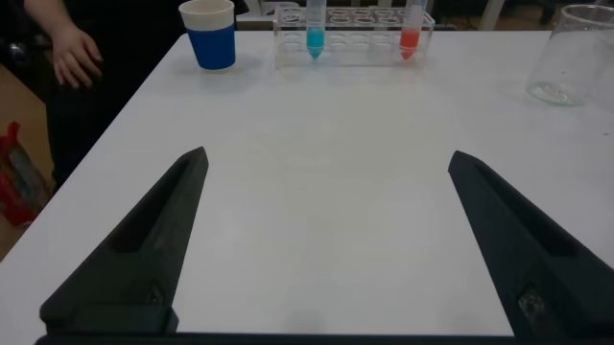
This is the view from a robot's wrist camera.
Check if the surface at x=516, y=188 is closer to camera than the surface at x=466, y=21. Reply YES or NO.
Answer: YES
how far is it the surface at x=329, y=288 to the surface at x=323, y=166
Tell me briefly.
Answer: Close to 13.5 cm.
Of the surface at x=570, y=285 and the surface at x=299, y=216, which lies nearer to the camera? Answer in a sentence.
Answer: That's the surface at x=570, y=285.
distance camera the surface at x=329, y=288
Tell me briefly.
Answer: Roughly 23.2 cm from the viewpoint.
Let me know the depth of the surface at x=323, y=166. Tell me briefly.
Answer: 32.9 cm from the camera.
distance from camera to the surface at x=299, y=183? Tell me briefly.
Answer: 31.1 cm.
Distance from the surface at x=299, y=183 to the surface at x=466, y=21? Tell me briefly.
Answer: Roughly 317.5 cm in a straight line.
